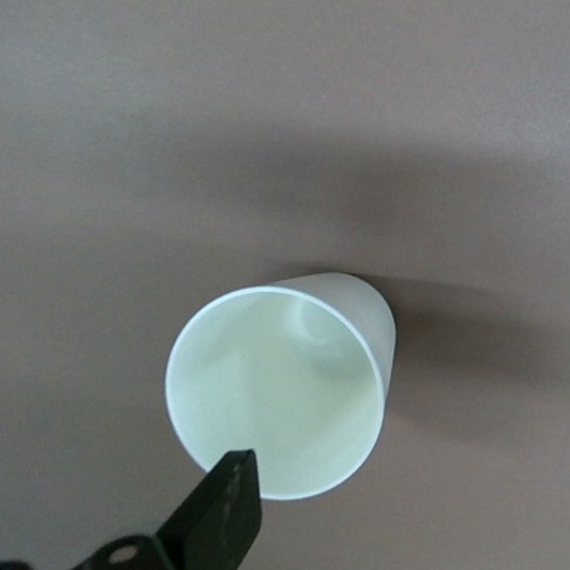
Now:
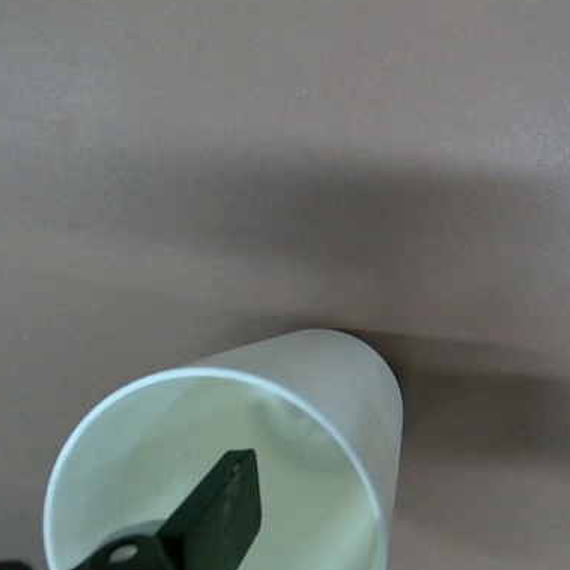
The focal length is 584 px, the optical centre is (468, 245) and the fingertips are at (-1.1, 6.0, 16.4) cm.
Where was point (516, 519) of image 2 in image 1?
[478, 415]
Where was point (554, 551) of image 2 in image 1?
[505, 438]
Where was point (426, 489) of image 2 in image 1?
[412, 392]
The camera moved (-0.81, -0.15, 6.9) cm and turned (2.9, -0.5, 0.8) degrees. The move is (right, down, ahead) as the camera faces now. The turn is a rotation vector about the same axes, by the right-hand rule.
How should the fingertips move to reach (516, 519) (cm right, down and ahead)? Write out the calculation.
In image 1: (478, 415)
Lens distortion: small
With the camera's turn undone = (478, 415) rotated by (-2.9, 0.5, -0.8) degrees = (486, 447)
Disparity in y = 447 - 519 = -72 px
Pixels from centre = 447 - 245 = 202 px
Depth = (focal length · move down - pixels from centre · move ahead) / disparity = (584 · (-0.15) - 202 · 6.9) / (-72) = (-87.6 - 1393.8) / (-72) = -1481.4 / (-72) = 20.6 cm
Right of the camera = (x - centre x) · depth / focal length = (516 - 468) · 20.6 / 584 = 1.7 cm
Down from the camera = (y - centre y) · depth / focal length = (519 - 245) · 20.6 / 584 = 9.7 cm
Offset = (right, down, depth) - fingertips = (1.7, 9.7, 20.6) - (-1.1, 6.0, 16.4) = (2.8, 3.7, 4.2) cm
Between the fingers? no
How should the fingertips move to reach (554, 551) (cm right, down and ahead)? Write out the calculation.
In image 1: (505, 438)
Lens distortion: small
With the camera's turn undone = (505, 438) rotated by (-2.9, 0.5, -0.8) degrees = (514, 471)
Disparity in y = 471 - 551 = -80 px
Pixels from centre = 471 - 245 = 226 px
Depth = (focal length · move down - pixels from centre · move ahead) / disparity = (584 · (-0.15) - 226 · 6.9) / (-80) = (-87.6 - 1559.4) / (-80) = -1647 / (-80) = 20.6 cm
Right of the camera = (x - centre x) · depth / focal length = (554 - 468) · 20.6 / 584 = 3.0 cm
Down from the camera = (y - centre y) · depth / focal length = (551 - 245) · 20.6 / 584 = 10.8 cm
Offset = (right, down, depth) - fingertips = (3.0, 10.8, 20.6) - (-1.1, 6.0, 16.4) = (4.1, 4.8, 4.2) cm
Between the fingers? no
